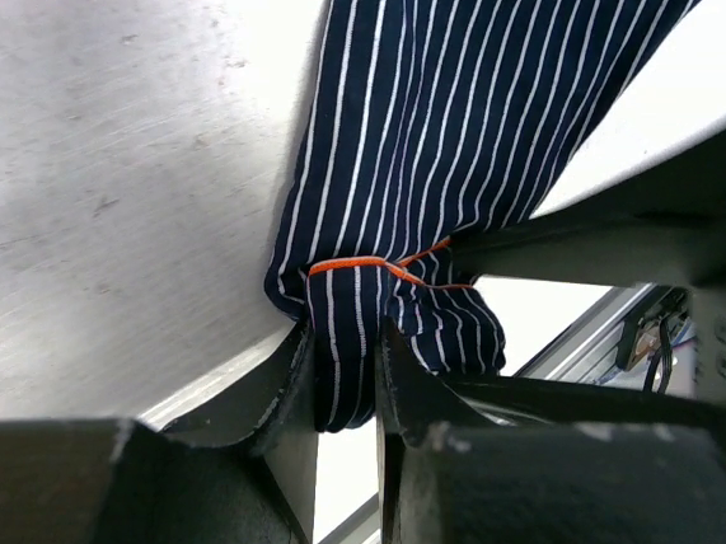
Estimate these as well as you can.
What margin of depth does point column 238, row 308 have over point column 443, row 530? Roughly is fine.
roughly 11 cm
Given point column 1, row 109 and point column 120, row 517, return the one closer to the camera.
point column 120, row 517
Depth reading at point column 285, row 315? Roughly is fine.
roughly 15 cm
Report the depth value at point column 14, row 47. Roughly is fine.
roughly 9 cm
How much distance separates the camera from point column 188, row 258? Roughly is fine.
roughly 13 cm
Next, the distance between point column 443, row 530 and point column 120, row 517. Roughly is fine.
roughly 2 cm
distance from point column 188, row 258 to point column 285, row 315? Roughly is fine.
roughly 4 cm
